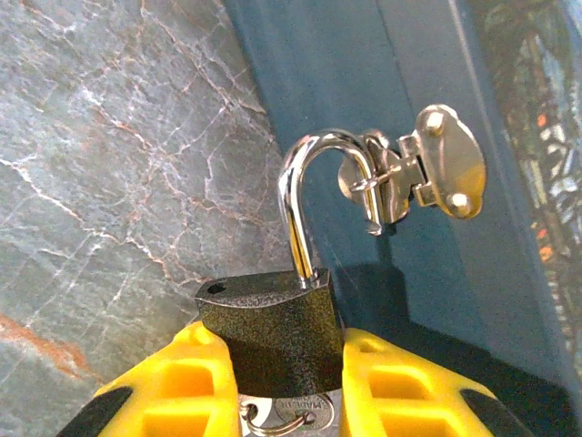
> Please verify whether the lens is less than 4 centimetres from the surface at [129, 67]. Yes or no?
no
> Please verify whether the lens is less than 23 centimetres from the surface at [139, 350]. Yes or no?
yes
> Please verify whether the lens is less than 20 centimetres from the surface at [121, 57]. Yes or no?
yes
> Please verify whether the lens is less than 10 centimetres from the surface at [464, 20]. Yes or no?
yes
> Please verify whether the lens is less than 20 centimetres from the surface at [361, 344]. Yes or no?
yes
